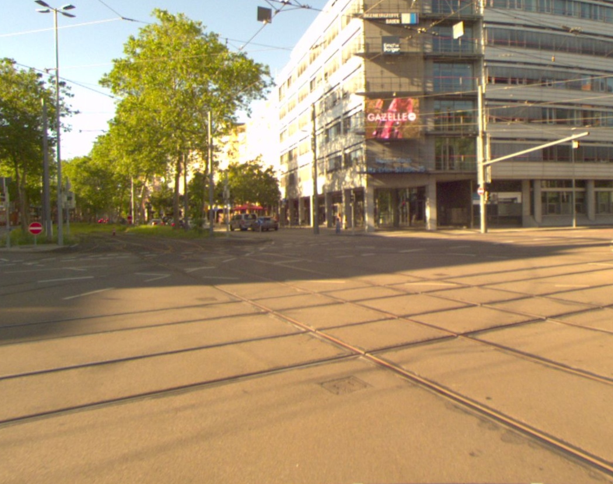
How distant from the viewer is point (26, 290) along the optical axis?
45.7 ft

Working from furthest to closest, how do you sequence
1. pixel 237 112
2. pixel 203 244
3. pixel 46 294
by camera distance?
pixel 237 112
pixel 203 244
pixel 46 294

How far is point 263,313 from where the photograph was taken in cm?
942

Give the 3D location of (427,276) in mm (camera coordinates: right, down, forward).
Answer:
(3476, 952, 14613)

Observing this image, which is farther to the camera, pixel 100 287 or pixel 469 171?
pixel 469 171

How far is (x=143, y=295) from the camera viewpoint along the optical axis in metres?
12.1

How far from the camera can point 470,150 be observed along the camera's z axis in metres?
45.5

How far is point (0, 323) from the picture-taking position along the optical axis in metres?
9.42

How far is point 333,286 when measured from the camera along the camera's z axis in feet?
40.6

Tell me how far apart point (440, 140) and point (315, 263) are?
97.4 feet

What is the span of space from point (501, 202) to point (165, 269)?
117 feet

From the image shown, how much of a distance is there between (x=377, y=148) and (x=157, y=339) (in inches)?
1506

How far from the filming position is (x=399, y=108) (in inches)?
1666

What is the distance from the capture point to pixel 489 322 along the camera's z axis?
8.39m

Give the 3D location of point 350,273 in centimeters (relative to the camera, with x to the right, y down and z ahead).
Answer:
(136, 87, 1514)

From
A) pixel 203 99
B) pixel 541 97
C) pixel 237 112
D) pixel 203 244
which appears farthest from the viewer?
pixel 237 112

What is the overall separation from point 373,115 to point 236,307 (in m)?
35.4

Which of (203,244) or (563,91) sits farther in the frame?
(563,91)

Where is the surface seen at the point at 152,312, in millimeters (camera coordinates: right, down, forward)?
(-2690, 1248, 9984)

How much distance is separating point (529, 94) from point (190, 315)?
139ft

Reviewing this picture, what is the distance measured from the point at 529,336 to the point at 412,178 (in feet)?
122

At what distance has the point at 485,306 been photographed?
9.78 meters

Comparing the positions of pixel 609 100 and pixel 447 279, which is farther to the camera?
pixel 609 100
